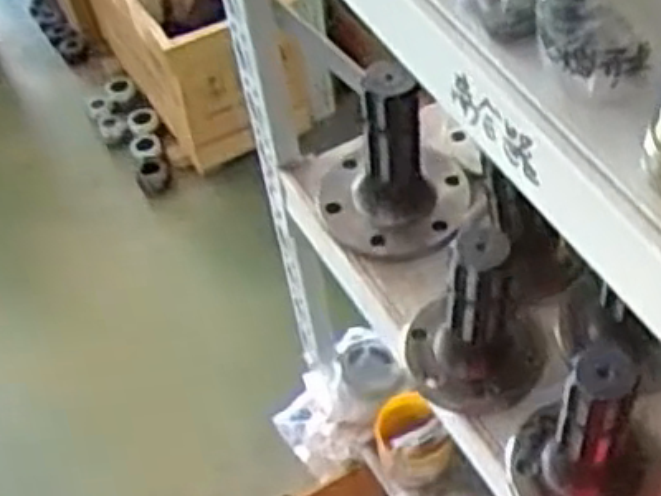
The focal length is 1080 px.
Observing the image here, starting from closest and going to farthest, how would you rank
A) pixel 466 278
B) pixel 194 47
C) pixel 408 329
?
1. pixel 466 278
2. pixel 408 329
3. pixel 194 47

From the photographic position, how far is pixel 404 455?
3.737 ft

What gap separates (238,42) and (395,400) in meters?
0.44

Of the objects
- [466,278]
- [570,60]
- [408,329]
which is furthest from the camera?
[408,329]

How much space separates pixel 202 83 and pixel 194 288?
0.34 metres

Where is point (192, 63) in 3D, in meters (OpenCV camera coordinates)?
(-0.221, -0.299, 1.811)

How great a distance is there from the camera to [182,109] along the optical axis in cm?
190.6

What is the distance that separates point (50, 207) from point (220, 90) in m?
0.36

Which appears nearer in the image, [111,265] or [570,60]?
[570,60]

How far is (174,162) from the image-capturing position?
1.94 metres

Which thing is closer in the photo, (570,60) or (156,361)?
(570,60)

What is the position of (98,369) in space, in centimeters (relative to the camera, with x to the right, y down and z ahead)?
(-38.6, 20.5, 188.6)

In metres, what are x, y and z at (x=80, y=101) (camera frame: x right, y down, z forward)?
(-0.448, -0.264, 2.048)

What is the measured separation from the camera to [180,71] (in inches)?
72.32

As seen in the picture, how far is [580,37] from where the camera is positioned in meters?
0.48

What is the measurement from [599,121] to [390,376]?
72.6 cm

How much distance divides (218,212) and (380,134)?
3.325 feet

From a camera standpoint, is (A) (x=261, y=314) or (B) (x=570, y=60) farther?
(A) (x=261, y=314)

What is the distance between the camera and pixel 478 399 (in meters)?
0.82

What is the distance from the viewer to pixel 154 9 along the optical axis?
1837 mm

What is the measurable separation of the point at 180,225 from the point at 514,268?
1.08 metres

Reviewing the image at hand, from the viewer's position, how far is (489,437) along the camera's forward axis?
2.633ft

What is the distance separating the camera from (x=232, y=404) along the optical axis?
182.3 centimetres
